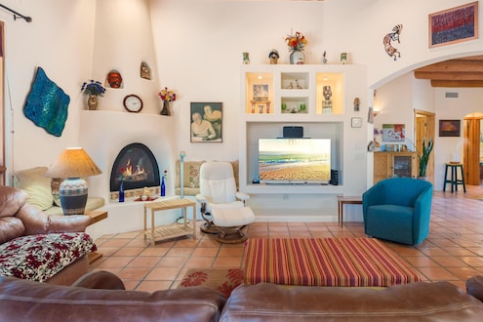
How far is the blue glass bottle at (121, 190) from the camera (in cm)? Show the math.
Edge pixels: (121, 180), (121, 202)
True size: about 32.8 cm
Size in pixels = 202 - 180 = 22 px
Focal length: about 270 px
Depth = focal length * true size / size in pixels = 270 * 32.8 / 22 = 402.5 cm
